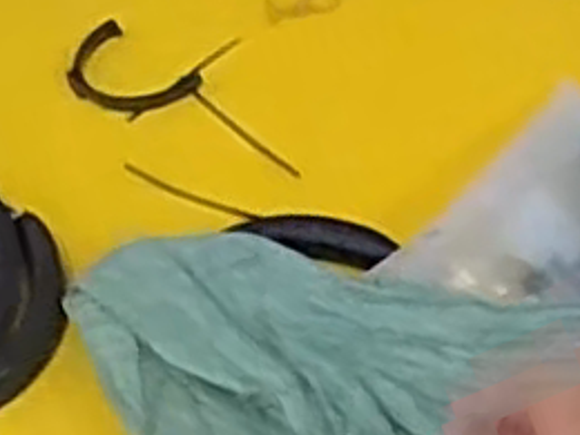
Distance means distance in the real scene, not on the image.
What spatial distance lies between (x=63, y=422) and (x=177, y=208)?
132 millimetres

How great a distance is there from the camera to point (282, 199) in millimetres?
643

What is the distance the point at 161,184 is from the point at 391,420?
0.187m

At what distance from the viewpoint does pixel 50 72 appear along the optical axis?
693 millimetres

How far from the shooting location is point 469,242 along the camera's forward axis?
22.98 inches

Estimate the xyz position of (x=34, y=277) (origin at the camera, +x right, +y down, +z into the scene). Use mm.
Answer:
(-114, 28, 593)

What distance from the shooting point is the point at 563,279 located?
56.0 cm

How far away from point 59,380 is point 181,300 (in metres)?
0.063

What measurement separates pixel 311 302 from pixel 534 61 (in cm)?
25.3

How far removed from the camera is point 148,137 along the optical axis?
2.200 ft

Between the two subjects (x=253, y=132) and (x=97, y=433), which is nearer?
(x=97, y=433)

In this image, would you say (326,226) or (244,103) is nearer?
(326,226)

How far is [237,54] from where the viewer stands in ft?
2.291

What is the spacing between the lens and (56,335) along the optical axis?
583 millimetres

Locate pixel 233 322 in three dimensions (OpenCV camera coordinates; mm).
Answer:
(-25, 46, 564)

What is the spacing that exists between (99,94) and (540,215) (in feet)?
0.780

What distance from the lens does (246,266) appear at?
55.9cm

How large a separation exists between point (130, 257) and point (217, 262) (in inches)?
1.50

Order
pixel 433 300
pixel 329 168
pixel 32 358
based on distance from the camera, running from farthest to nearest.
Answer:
pixel 329 168, pixel 32 358, pixel 433 300

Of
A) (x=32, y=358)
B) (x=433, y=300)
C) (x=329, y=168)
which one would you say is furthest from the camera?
(x=329, y=168)

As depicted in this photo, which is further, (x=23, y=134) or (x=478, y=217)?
(x=23, y=134)

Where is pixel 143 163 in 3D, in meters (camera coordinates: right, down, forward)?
(-0.073, -0.026, 0.662)

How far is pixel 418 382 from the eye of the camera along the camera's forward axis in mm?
532
